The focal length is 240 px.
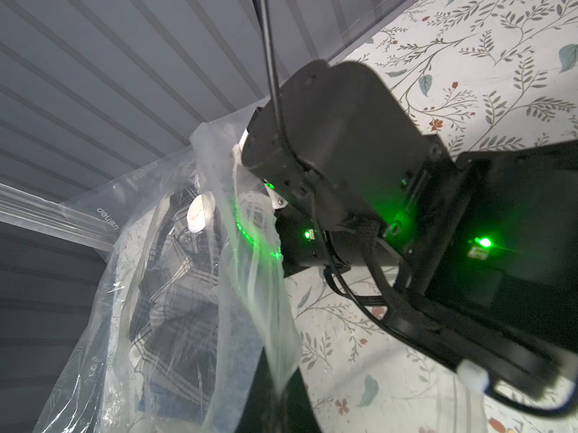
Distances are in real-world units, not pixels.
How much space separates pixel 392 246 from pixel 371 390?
0.173m

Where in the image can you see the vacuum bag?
[170, 299]

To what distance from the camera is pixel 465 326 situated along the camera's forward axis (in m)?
0.093

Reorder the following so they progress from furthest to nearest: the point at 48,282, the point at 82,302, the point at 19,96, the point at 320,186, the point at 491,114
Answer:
the point at 82,302
the point at 48,282
the point at 19,96
the point at 491,114
the point at 320,186

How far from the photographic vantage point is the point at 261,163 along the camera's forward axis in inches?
4.21

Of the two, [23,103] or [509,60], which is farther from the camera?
[23,103]

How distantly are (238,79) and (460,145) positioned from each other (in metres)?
0.341

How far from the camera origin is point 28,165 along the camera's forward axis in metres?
0.411

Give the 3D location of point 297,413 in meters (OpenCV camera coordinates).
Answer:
(0.002, 0.047, 0.062)

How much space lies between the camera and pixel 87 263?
52.8 centimetres

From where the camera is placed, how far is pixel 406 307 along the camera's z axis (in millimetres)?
114

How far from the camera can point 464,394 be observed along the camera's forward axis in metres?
0.194

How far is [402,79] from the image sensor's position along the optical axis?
32.3 centimetres

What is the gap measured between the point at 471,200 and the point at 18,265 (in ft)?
2.209

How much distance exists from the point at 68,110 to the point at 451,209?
51.9 cm

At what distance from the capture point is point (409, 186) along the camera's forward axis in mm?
111

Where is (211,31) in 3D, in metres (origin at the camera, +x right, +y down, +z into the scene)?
(-0.115, -0.256, 0.350)

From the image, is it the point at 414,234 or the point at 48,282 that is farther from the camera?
the point at 48,282
